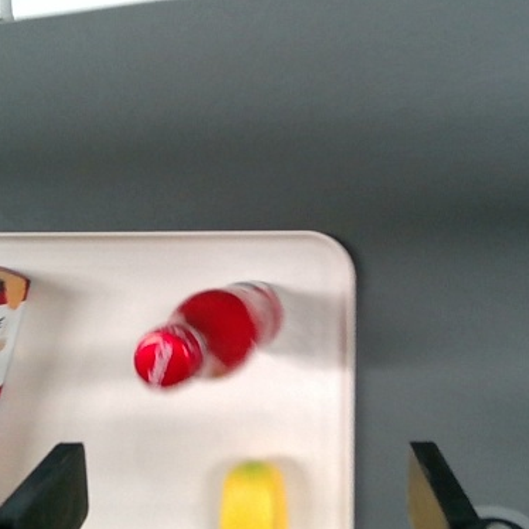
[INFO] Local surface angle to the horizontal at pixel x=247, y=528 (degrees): 1
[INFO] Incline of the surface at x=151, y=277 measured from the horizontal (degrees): 1
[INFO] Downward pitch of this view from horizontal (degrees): 81
